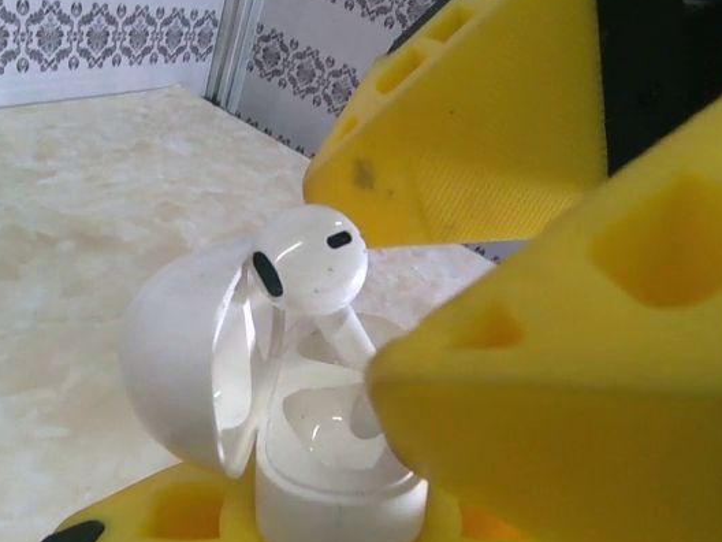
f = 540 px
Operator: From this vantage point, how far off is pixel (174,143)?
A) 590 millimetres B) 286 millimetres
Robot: A) 590 millimetres
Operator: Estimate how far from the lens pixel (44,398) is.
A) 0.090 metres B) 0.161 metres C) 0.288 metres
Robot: C) 0.288 metres
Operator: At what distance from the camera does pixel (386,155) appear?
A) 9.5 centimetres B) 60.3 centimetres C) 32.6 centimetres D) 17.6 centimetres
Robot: A) 9.5 centimetres
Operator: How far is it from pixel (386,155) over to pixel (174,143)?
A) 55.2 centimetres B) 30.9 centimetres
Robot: A) 55.2 centimetres
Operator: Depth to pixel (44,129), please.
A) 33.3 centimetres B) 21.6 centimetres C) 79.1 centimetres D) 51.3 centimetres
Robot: D) 51.3 centimetres
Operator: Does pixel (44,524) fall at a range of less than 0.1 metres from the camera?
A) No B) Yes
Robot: A) No
